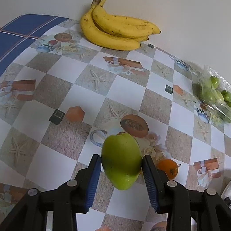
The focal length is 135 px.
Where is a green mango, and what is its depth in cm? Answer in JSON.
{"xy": [121, 161], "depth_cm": 10.9}
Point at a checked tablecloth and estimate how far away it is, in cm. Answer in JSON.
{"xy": [65, 71], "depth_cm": 24.2}
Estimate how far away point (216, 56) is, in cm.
30.9
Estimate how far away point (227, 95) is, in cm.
32.8
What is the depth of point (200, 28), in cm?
26.4
